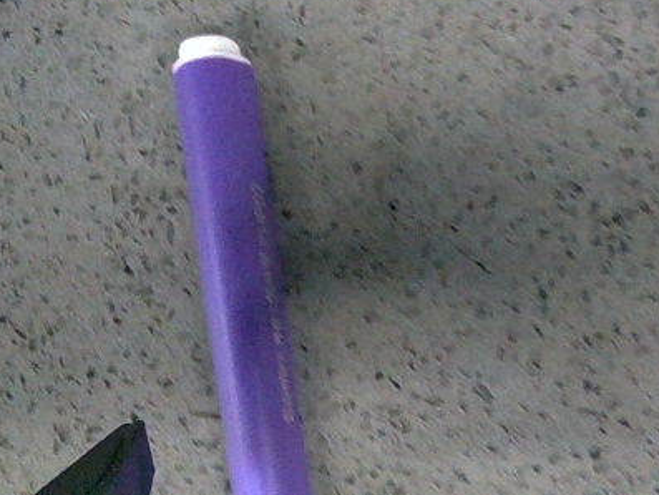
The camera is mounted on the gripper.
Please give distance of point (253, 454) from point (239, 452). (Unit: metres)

around 0.003 m

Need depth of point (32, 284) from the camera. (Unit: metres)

around 0.137 m

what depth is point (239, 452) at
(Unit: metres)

around 0.120 m

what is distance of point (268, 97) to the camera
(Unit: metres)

around 0.135 m

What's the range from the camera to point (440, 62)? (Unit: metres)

around 0.133 m

